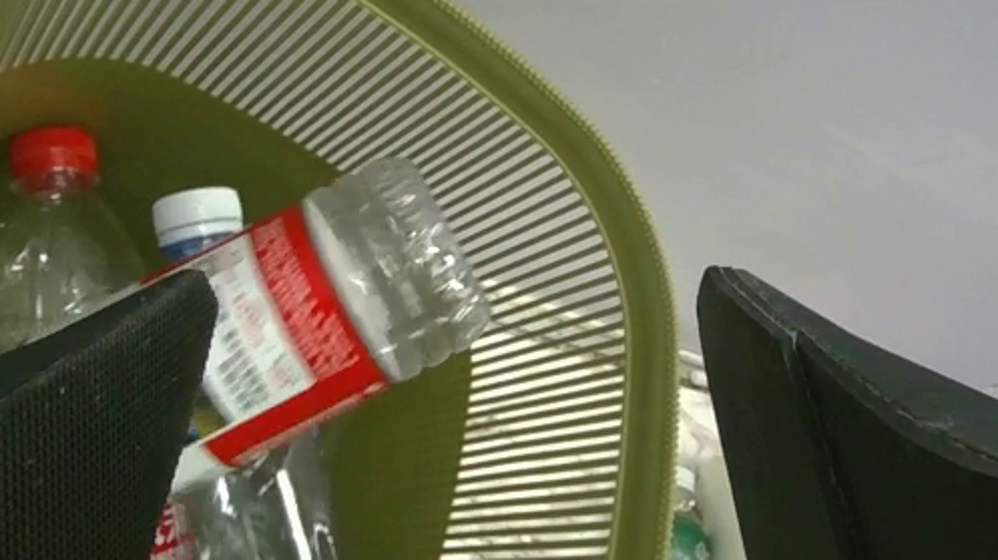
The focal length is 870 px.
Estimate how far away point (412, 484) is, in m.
0.361
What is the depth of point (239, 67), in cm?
31.8
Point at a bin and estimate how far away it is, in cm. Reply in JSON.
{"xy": [153, 7], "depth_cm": 28.0}
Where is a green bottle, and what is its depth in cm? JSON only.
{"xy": [691, 546], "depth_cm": 62.8}
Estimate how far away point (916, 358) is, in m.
0.829
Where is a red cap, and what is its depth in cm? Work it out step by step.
Location: (53, 147)
Edges: (11, 153), (97, 153)
Size in the image = 97 - 11 = 86 px
Real size ≈ 3.2 cm
Depth = focal length * real size / size in the image = 870 * 3.2 / 86 = 32.4 cm
